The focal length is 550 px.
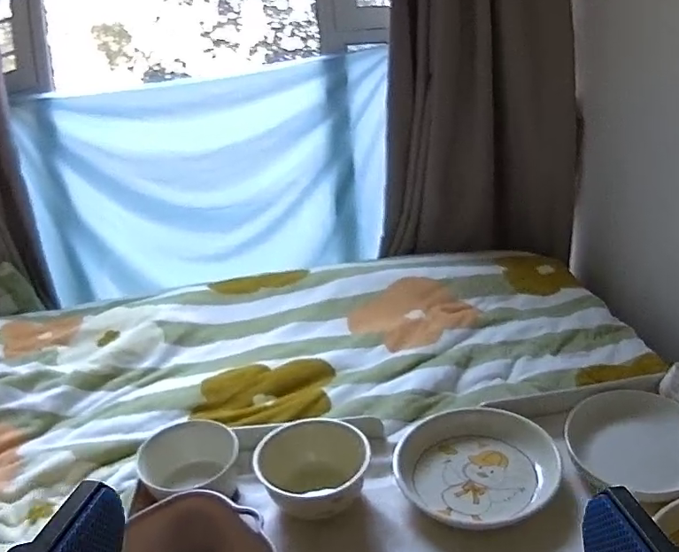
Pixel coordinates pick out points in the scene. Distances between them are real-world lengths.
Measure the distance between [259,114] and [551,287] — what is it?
927 millimetres

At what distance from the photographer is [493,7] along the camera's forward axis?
1305 millimetres

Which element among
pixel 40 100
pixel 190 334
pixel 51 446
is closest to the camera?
pixel 51 446

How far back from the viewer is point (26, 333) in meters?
1.223

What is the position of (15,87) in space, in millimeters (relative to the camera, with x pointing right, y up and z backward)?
(-960, 586, -1350)

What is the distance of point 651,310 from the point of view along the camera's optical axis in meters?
1.144

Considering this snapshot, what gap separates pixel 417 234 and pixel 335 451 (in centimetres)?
106.0

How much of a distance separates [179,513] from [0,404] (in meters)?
0.747

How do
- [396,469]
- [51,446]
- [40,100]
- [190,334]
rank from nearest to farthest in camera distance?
1. [396,469]
2. [51,446]
3. [190,334]
4. [40,100]

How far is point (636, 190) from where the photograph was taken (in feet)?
3.785

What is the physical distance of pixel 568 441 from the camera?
1.821 ft

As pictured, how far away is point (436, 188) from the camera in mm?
1470

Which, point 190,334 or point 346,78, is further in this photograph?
point 346,78

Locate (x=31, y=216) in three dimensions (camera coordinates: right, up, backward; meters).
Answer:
(-0.927, 0.200, -1.454)

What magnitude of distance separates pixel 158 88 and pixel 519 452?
1.354 metres

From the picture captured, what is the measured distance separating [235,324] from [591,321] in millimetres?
800

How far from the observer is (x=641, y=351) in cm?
99.0

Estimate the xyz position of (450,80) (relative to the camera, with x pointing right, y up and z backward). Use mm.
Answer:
(287, 523, -1362)

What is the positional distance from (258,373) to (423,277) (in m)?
0.487

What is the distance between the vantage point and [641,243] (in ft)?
3.798

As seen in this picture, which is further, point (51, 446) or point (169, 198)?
point (169, 198)

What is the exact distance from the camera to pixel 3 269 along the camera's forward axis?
1.433 m

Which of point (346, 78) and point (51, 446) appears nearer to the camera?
point (51, 446)
